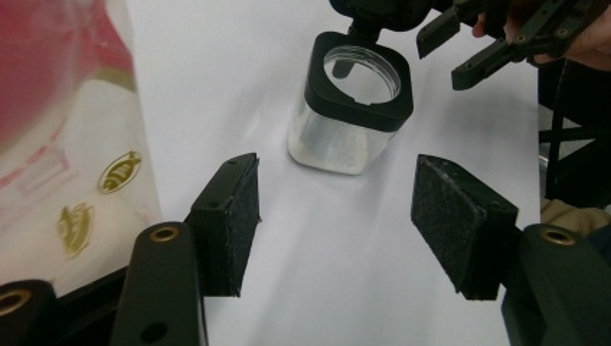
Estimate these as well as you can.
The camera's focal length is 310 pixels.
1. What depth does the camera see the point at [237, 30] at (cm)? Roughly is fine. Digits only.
33
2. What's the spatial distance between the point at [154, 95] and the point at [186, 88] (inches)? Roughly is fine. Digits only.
1
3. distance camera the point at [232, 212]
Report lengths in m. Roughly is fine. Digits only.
0.08
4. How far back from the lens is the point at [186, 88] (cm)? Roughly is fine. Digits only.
27
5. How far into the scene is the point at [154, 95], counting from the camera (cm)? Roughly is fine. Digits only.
26
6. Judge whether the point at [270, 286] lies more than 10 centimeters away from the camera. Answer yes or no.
Yes.
